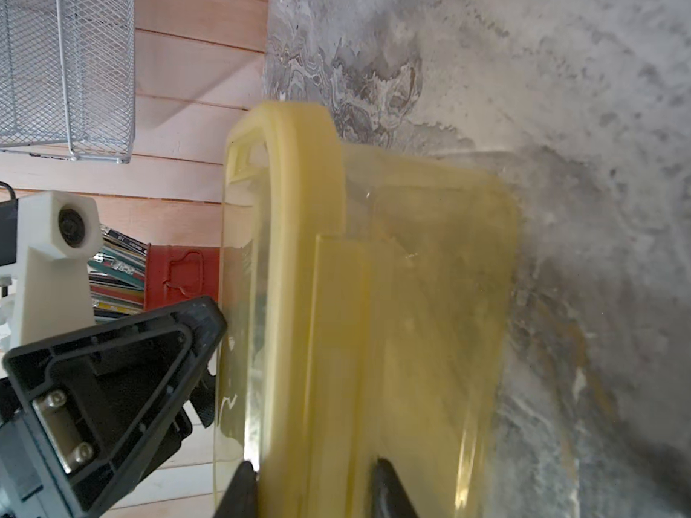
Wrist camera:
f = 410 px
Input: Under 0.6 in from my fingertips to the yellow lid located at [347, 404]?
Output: No
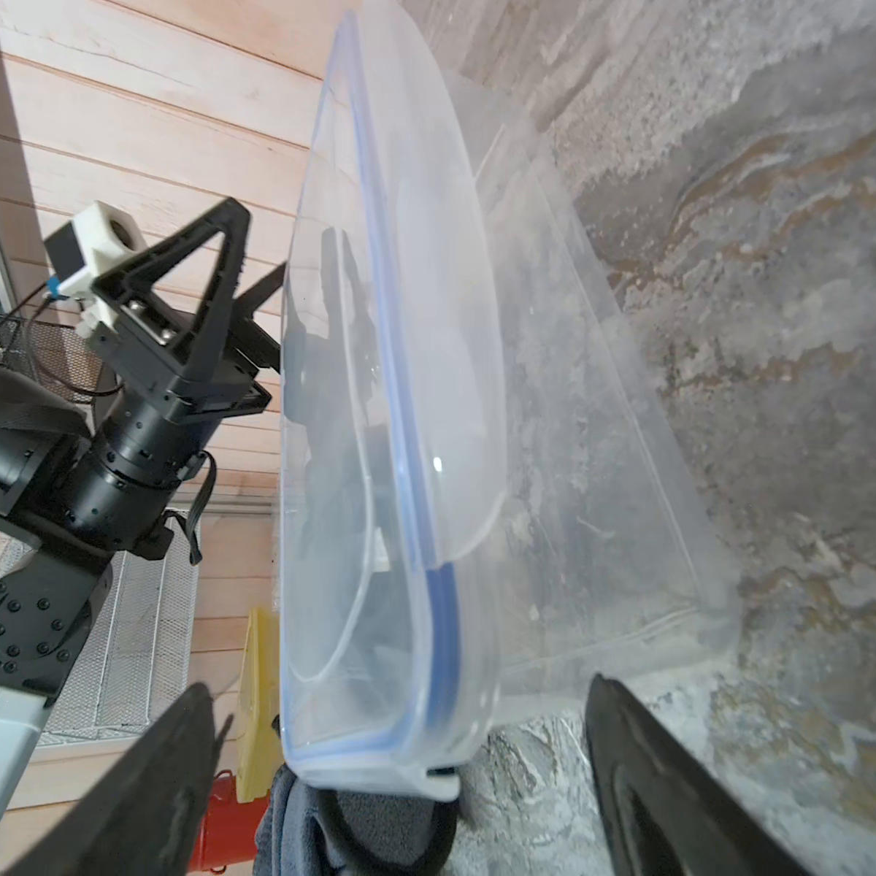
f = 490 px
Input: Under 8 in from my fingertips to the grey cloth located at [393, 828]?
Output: Yes
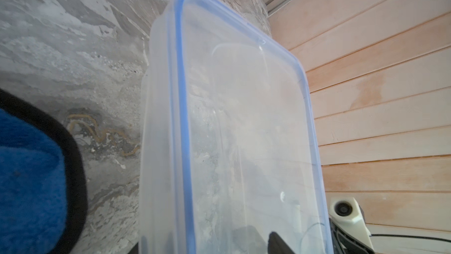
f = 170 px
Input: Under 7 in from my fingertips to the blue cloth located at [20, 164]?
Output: Yes
